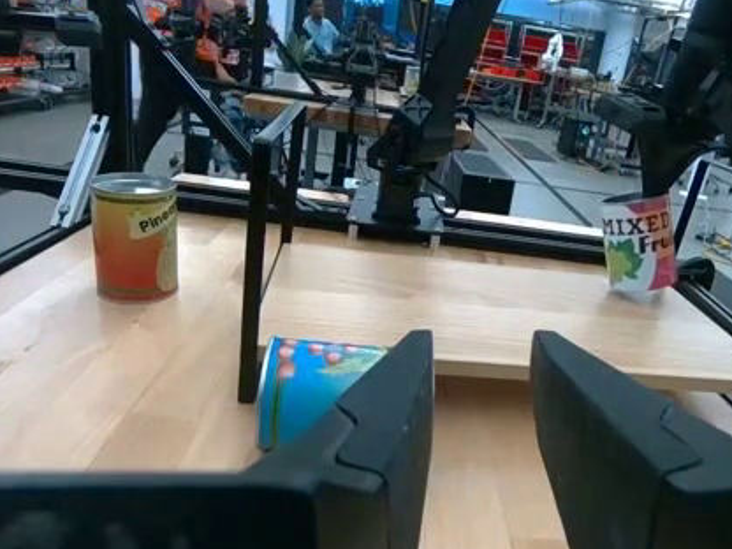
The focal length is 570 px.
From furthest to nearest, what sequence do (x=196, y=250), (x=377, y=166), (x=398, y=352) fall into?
(x=377, y=166) > (x=196, y=250) > (x=398, y=352)

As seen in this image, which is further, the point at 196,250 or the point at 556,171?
the point at 556,171

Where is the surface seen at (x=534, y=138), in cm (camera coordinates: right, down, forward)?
(120.8, -97.9, 400.3)

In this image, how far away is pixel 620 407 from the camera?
0.231ft

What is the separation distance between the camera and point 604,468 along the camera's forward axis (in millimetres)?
70

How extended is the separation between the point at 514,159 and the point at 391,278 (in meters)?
3.322

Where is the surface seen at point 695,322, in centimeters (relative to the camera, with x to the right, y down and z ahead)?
(30.4, 4.5, 49.6)

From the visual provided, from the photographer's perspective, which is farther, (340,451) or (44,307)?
(44,307)

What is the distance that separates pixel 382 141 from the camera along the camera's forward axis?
732mm

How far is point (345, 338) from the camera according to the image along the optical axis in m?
0.407

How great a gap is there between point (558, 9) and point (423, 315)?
4.123 meters

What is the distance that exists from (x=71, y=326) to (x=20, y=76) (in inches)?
165.98

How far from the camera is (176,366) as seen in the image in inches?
17.23

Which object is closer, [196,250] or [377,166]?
[196,250]

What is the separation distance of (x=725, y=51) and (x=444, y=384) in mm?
350

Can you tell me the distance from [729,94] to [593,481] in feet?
1.567

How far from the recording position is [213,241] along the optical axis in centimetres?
67.9

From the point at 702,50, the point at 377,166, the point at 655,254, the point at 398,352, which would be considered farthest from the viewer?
the point at 377,166

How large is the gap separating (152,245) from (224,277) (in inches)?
3.86

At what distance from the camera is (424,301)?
0.477m

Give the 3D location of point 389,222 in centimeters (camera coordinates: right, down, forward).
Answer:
(3.3, -6.7, 74.7)

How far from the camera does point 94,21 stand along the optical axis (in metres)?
0.684

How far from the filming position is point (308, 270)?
51.6cm
